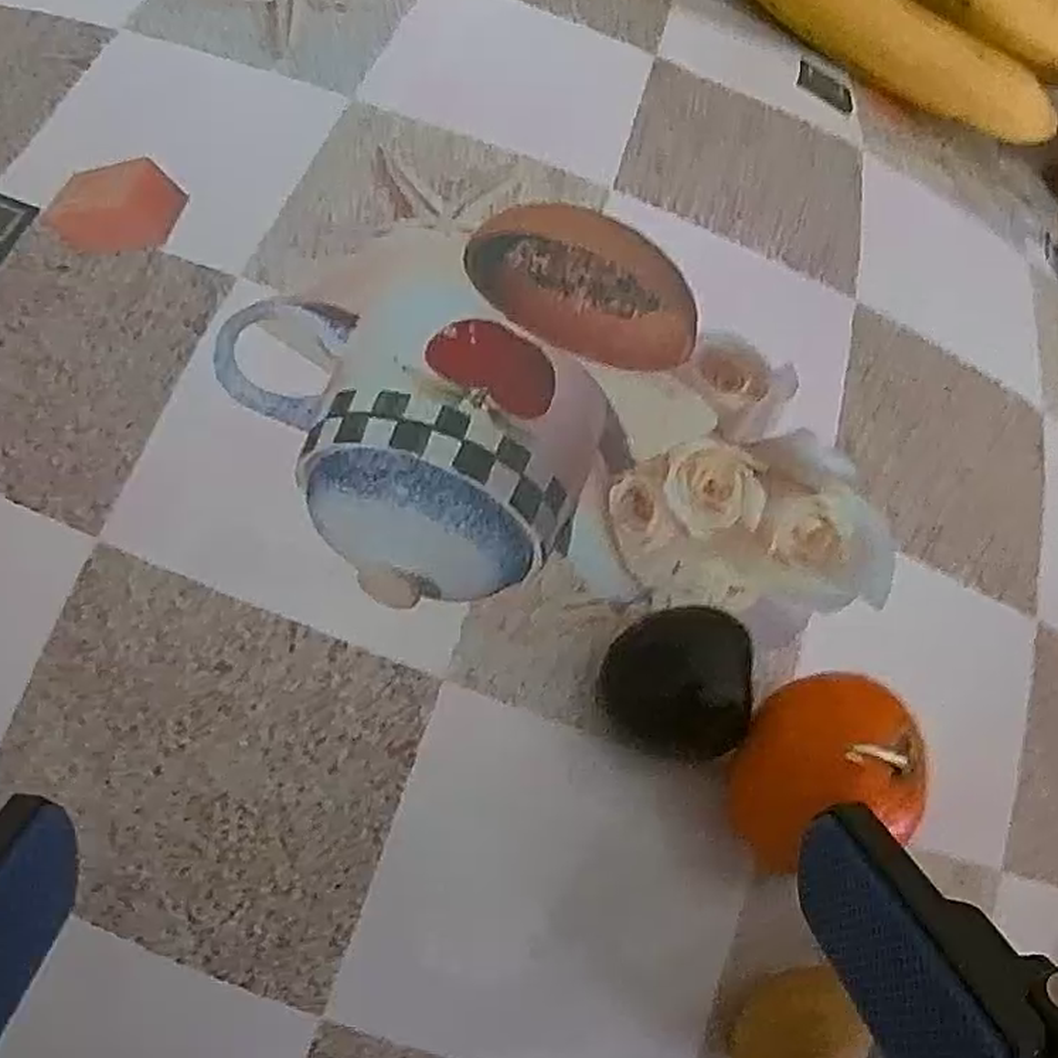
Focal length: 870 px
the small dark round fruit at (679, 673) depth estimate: 137 millimeters
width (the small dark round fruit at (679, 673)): 25 millimeters
